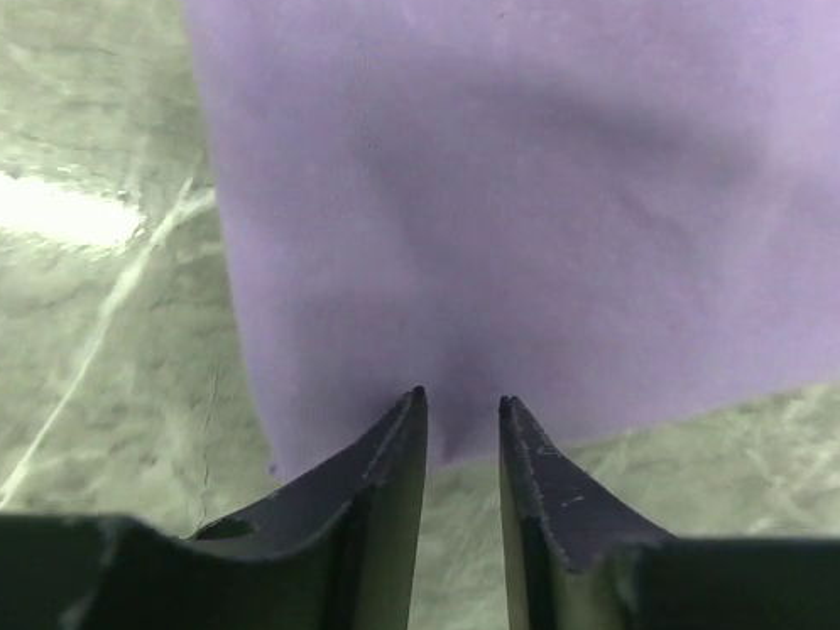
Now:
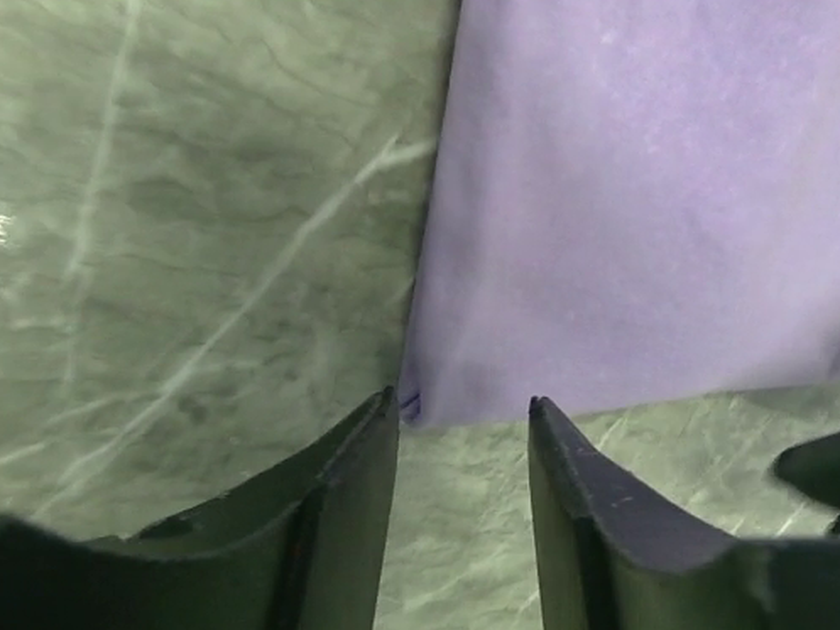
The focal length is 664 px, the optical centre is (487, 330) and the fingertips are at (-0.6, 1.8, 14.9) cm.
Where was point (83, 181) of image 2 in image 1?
out of view
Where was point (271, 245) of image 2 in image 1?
[73, 329]
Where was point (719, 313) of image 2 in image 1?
[700, 312]
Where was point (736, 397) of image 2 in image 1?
[791, 405]
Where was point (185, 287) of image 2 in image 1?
out of view
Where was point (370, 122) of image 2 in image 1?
[149, 170]
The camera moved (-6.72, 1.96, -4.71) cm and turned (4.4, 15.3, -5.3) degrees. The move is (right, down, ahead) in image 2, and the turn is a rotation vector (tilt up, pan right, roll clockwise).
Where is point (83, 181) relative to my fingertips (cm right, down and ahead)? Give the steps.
In image 1: out of view, so can't triangulate
Depth by eye: about 13.1 cm
Right of the camera = (x - centre x) * depth / focal length = (83 - 487) * 13.1 / 664 = -8.0 cm
Down from the camera = (y - centre y) * depth / focal length = (181 - 330) * 13.1 / 664 = -2.9 cm
Offset = (right, down, depth) - fingertips = (-8.0, -2.9, 13.1) - (-0.6, 1.8, 14.9) = (-7.4, -4.7, -1.8) cm
Between the fingers? no
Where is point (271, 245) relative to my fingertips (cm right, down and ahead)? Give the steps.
In image 1: (73, 329)
Lens distortion: small
Corrected for the turn = (73, 329) rotated by (-4.4, -15.3, 5.3) degrees = (-231, 329)
Disparity in x = -231 - 271 = -502 px
Pixels from centre = -231 - 487 = -718 px
Depth = (focal length * move right - pixels from centre * move ahead) / disparity = (664 * (-6.72) - (-718) * (-4.71)) / (-502) = (-4462.08 - 3381.78) / (-502) = -7843.86 / (-502) = 15.6 cm
Right of the camera = (x - centre x) * depth / focal length = (271 - 487) * 15.6 / 664 = -5.1 cm
Down from the camera = (y - centre y) * depth / focal length = (245 - 330) * 15.6 / 664 = -2.0 cm
Offset = (right, down, depth) - fingertips = (-5.1, -2.0, 15.6) - (-0.6, 1.8, 14.9) = (-4.5, -3.8, 0.7) cm
Between the fingers? no
